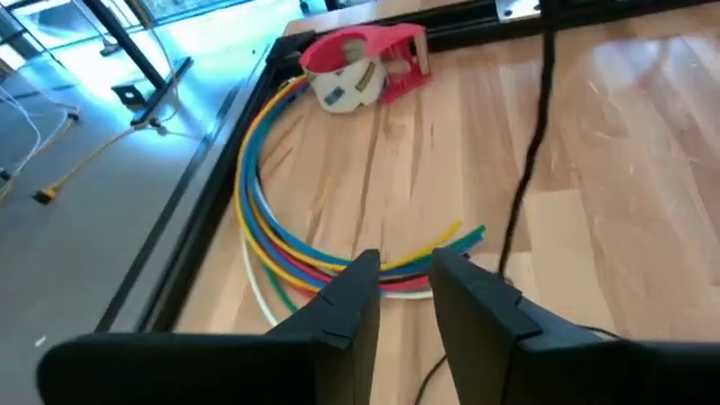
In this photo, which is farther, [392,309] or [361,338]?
[392,309]

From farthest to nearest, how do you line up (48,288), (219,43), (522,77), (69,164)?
(219,43), (69,164), (48,288), (522,77)

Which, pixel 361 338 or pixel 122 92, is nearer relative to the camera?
pixel 361 338

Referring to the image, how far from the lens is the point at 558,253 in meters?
0.246

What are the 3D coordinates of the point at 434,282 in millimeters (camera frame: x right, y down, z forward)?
(19, 20, 94)

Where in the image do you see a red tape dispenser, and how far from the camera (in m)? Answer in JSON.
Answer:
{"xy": [360, 68], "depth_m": 0.369}

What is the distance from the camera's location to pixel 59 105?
2950 mm

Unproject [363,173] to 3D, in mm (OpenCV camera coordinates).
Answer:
(1, -30, 342)

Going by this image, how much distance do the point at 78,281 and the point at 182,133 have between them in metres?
0.976

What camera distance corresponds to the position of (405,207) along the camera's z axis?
0.304 m

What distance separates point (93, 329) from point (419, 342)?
64.12 inches

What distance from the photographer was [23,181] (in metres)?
2.286

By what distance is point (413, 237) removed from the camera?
284 mm

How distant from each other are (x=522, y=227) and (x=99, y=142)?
2.827 m

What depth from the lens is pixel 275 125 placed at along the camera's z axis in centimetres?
43.1

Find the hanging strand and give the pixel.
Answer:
(533, 147)

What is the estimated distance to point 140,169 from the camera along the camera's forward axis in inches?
79.88

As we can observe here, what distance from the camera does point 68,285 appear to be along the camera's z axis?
1.584 m

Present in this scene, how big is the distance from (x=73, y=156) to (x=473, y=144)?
2824 millimetres
